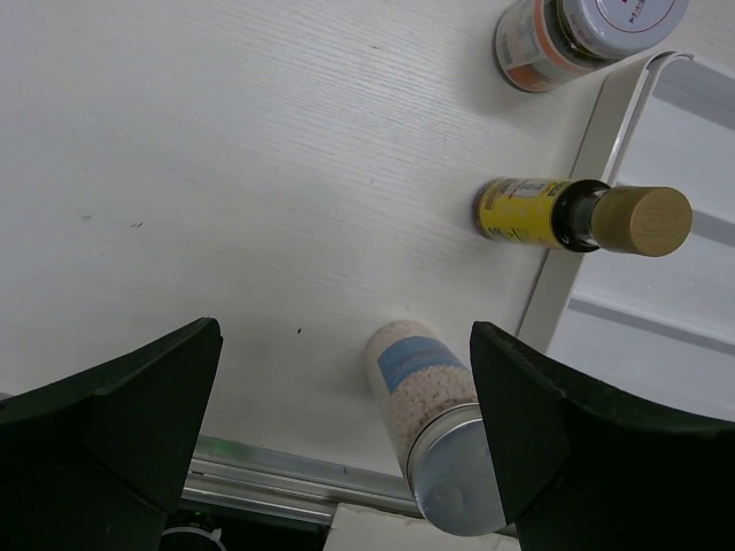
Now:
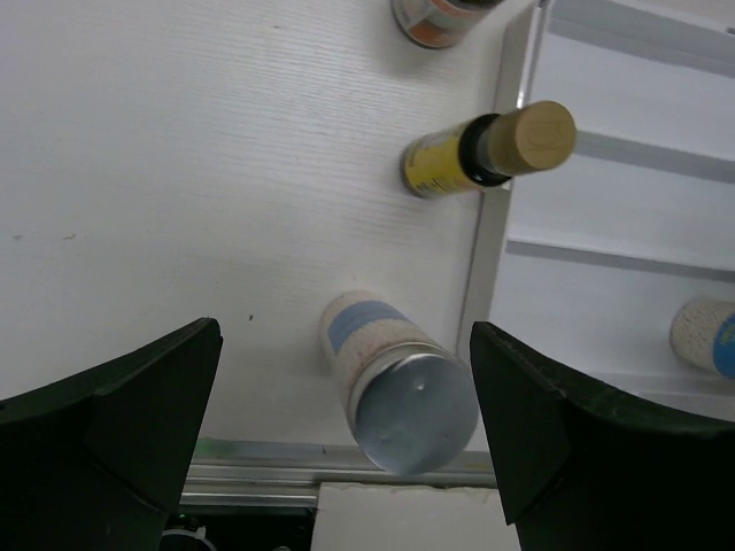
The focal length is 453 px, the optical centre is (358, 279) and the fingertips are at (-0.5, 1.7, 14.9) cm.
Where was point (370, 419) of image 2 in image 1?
[428, 473]
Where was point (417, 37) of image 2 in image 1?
[514, 78]
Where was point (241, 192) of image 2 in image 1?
[311, 205]
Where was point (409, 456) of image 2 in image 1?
[460, 515]
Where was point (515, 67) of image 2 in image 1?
[609, 123]
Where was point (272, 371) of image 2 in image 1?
[311, 387]
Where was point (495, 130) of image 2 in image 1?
[603, 204]
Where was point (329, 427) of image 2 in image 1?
[365, 453]
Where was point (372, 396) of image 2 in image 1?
[434, 452]
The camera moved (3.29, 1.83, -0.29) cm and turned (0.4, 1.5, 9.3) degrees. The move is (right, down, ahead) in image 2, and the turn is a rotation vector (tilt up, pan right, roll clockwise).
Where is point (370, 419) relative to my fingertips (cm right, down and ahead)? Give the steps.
Same point in image 1: (428, 473)
Lens distortion: small
Without the rotation = (428, 473) rotated by (-0.4, -1.5, -9.3) degrees = (447, 463)
Shift in x = 447 - 370 = 77 px
Pixels from centre = 447 - 358 = 89 px
Depth = (focal length · move right - pixels from centre · move ahead) / shift = (453 · 3.29 - 89 · (-0.29)) / 77 = (1490.37 - (-25.81)) / 77 = 1516.18 / 77 = 19.7 cm
Right of the camera = (x - centre x) · depth / focal length = (370 - 358) · 19.7 / 453 = 0.5 cm
Down from the camera = (y - centre y) · depth / focal length = (419 - 279) · 19.7 / 453 = 6.1 cm
Offset = (right, down, depth) - fingertips = (0.5, 6.1, 19.7) - (-0.5, 1.7, 14.9) = (1.0, 4.4, 4.8) cm
Between the fingers? no
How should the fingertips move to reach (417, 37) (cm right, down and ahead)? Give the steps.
Same point in image 1: (514, 78)
Lens distortion: small
Without the rotation = (514, 78) rotated by (-0.4, -1.5, -9.3) degrees = (467, 62)
Shift in x = 467 - 417 = 50 px
Pixels from centre = 467 - 358 = 109 px
Depth = (focal length · move right - pixels from centre · move ahead) / shift = (453 · 3.29 - 109 · (-0.29)) / 50 = (1490.37 - (-31.61)) / 50 = 1521.98 / 50 = 30.4 cm
Right of the camera ≈ 4.0 cm
Down from the camera ≈ -16.5 cm
Offset = (right, down, depth) - fingertips = (4.0, -16.5, 30.4) - (-0.5, 1.7, 14.9) = (4.5, -18.2, 15.5) cm
Between the fingers? no
